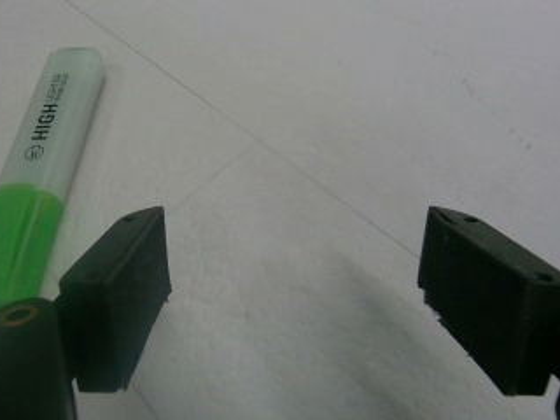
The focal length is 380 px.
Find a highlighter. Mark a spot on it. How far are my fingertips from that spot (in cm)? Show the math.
Where the fingertips would meet: at (290, 231), depth ≈ 11.2 cm
Highlighter: at (34, 165), depth ≈ 14.0 cm
Forward = object depth - fingertip depth = 14.0 - 11.2 = 2.8 cm
Right of the fingertips ≈ -9.3 cm
Down from the fingertips ≈ -2.3 cm
Total distance = sqrt(forward^2 + right^2 + down^2) = sqrt(2.8^2 + (-9.3)^2 + (-2.3)^2) = 10.0 cm
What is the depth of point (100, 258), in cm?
7.2
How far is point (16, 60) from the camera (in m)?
0.19
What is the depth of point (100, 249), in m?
0.07
